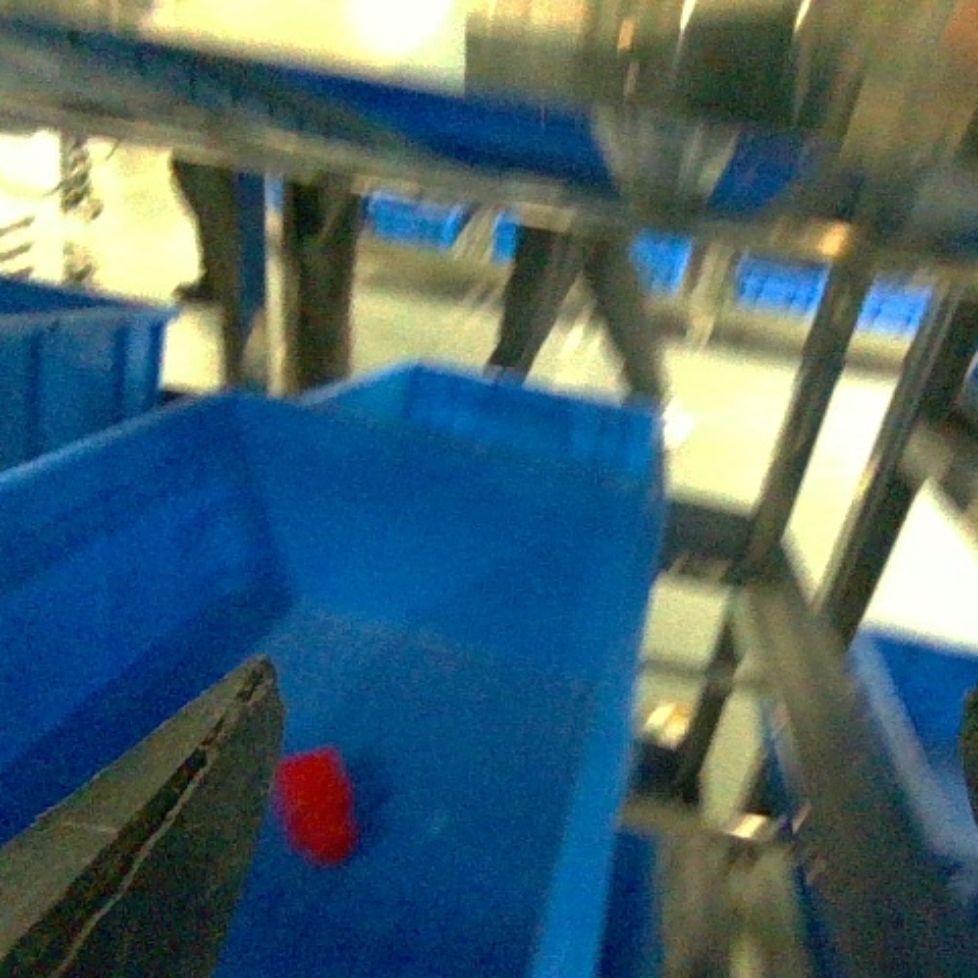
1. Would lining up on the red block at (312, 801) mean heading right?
no
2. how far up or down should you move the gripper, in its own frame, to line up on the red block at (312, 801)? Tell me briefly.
Nudge it 276 mm down.
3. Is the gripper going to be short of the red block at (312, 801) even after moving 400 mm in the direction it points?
no
